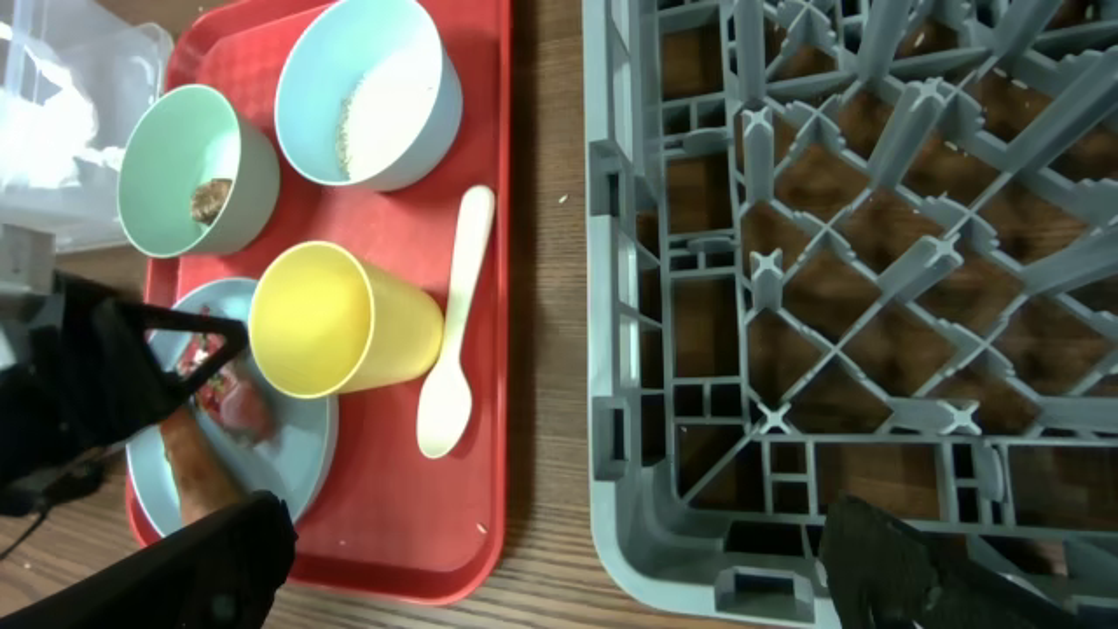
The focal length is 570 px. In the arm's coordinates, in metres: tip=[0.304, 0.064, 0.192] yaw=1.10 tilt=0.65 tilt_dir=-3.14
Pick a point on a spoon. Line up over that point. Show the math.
Spoon: at (444, 395)
Where the gripper would land: (686, 440)
Gap right in the image: about -0.134 m
Gap up in the image: about 0.021 m
Image right, in the arm's axes = (cos(yaw), sin(yaw)) = (cos(1.10), sin(1.10)) = (0.454, 0.891)
Image up, in the arm's axes = (-sin(yaw), cos(yaw)) = (-0.891, 0.454)
Move = gap right * image right + gap up * image up = -0.134 * (0.454, 0.891) + 0.021 * (-0.891, 0.454) = (-0.080, -0.110) m
New position = tip + move = (0.304, 0.064) + (-0.080, -0.110) = (0.224, -0.046) m
Length of the move = sqrt((-0.080)^2 + (-0.110)^2) = 0.136 m
Lined up before the move (within 0.02 m)? 0.136 >= 0.02, so no
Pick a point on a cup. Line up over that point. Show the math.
Cup: at (343, 322)
Where the gripper would land: (686, 440)
Gap right in the image: about -0.185 m
Gap up in the image: about 0.062 m
Image right, in the arm's axes = (cos(yaw), sin(yaw)) = (cos(1.10), sin(1.10)) = (0.454, 0.891)
Image up, in the arm's axes = (-sin(yaw), cos(yaw)) = (-0.891, 0.454)
Move = gap right * image right + gap up * image up = -0.185 * (0.454, 0.891) + 0.062 * (-0.891, 0.454) = (-0.139, -0.137) m
New position = tip + move = (0.304, 0.064) + (-0.139, -0.137) = (0.165, -0.073) m
Length of the move = sqrt((-0.139)^2 + (-0.137)^2) = 0.195 m
Lined up before the move (within 0.02 m)? 0.195 >= 0.02, so no
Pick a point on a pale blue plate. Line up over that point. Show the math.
Pale blue plate: at (282, 465)
Where the gripper would land: (686, 440)
Gap right in the image: about -0.257 m
Gap up in the image: about -0.026 m
Image right, in the arm's axes = (cos(yaw), sin(yaw)) = (cos(1.10), sin(1.10)) = (0.454, 0.891)
Image up, in the arm's axes = (-sin(yaw), cos(yaw)) = (-0.891, 0.454)
Move = gap right * image right + gap up * image up = -0.257 * (0.454, 0.891) + (-0.026) * (-0.891, 0.454) = (-0.094, -0.241) m
New position = tip + move = (0.304, 0.064) + (-0.094, -0.241) = (0.210, -0.177) m
Length of the move = sqrt((-0.094)^2 + (-0.241)^2) = 0.259 m
Lined up before the move (within 0.02 m)? 0.259 >= 0.02, so no
